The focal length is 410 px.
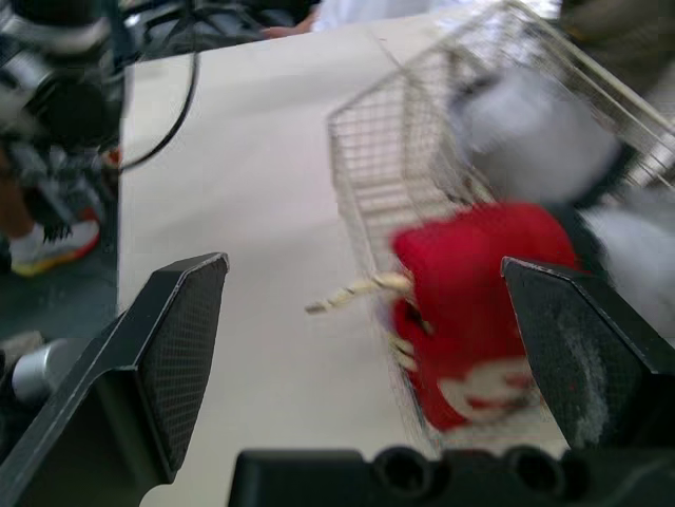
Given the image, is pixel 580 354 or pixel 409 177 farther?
pixel 409 177

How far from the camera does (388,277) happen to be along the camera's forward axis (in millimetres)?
165

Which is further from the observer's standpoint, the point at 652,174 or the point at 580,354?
the point at 652,174

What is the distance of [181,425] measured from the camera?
0.073 metres

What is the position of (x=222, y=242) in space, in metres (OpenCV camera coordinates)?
(-0.110, -0.007, 0.393)

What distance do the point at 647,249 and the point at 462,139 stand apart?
0.091 meters

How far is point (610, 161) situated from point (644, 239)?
54mm

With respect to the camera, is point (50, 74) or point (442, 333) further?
point (50, 74)

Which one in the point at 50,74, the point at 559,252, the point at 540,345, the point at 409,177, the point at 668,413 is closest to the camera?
the point at 668,413

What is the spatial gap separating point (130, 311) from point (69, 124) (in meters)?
0.295

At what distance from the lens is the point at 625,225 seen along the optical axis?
15.0cm

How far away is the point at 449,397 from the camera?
161 millimetres

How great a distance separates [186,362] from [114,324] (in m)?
0.015

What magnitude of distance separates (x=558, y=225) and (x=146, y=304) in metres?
0.128

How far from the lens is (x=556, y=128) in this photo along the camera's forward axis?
0.179 m

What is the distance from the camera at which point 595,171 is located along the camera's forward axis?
18.5cm

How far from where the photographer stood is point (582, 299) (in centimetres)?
7.3

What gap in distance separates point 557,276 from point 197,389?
7.5cm

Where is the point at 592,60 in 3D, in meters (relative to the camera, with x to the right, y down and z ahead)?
(0.143, -0.106, 0.228)

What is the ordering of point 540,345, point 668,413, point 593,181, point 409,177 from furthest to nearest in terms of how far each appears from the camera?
point 409,177, point 593,181, point 540,345, point 668,413

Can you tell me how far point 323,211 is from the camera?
1.334 feet

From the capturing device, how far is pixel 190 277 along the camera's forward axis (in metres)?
0.078

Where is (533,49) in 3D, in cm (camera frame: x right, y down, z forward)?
(12.7, -13.0, 26.6)
